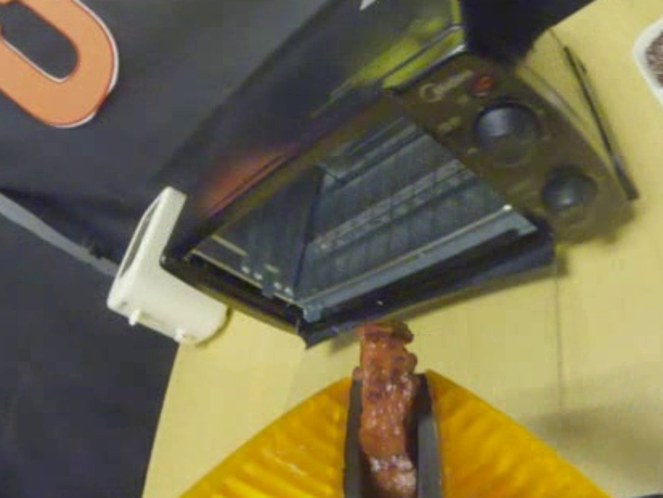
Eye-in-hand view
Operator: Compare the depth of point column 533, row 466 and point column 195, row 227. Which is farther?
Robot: point column 195, row 227
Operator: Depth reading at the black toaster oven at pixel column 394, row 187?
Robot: 0.497 m
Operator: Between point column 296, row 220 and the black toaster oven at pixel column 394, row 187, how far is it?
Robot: 0.118 m
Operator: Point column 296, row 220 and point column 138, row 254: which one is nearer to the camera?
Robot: point column 296, row 220
